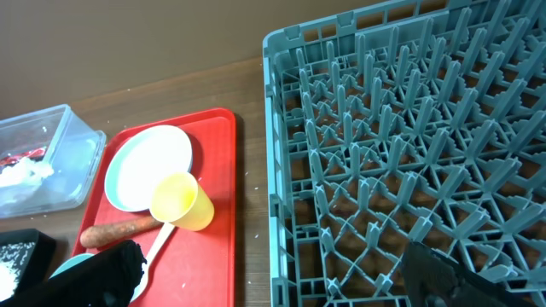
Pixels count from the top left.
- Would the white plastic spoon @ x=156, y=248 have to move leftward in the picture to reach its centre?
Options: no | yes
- no
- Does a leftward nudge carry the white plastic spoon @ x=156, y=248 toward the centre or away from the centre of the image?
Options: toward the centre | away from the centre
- away from the centre
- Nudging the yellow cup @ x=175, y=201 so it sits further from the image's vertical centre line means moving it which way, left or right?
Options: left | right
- left
